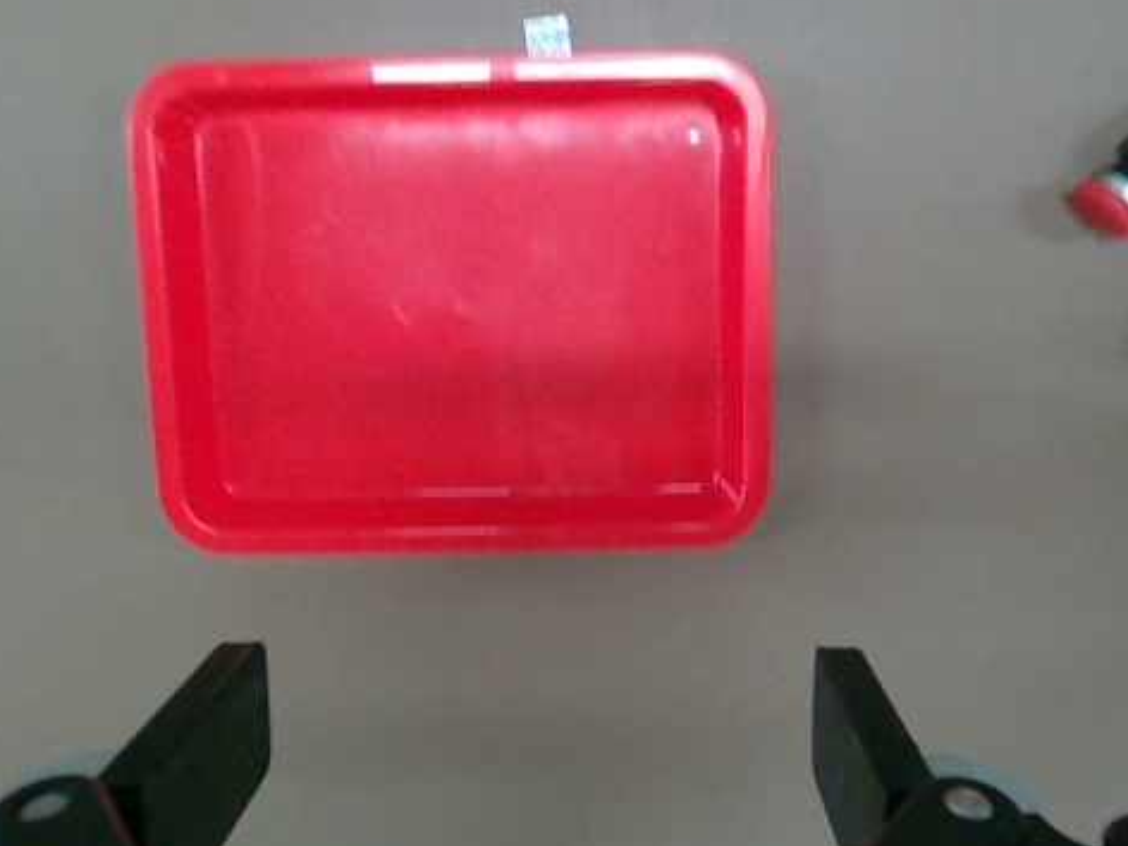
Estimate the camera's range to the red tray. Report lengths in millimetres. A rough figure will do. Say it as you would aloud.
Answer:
five hundred fourteen millimetres
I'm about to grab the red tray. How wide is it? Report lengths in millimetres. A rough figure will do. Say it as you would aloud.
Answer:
three hundred twenty-eight millimetres
